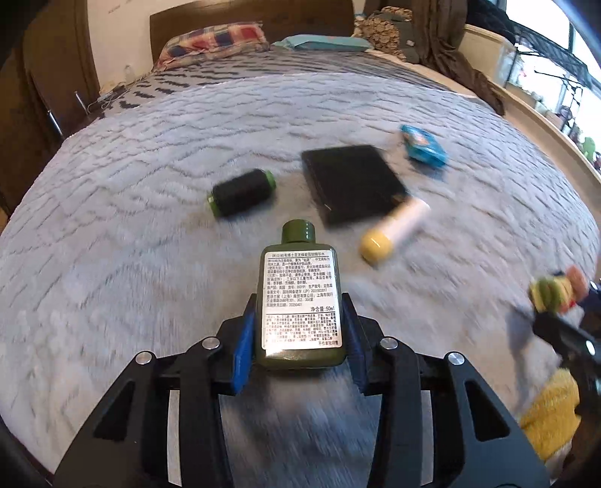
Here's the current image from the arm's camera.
Would the green bottle be too wide to fit between fingers spread 20 mm apart? Return JSON.
Answer: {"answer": true}
Which direction, right or left, would a robot push the blue packet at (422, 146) to get it to the green bottle? Return JSON.
Answer: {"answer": "left"}
quick one: in the image, would the blue packet go down or up to get to the green bottle? Return JSON.
Answer: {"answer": "down"}
The blue packet is fixed in place. Closer to the camera or farther from it: which way does the green bottle have to go to reach it? Return JSON.
Answer: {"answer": "farther"}
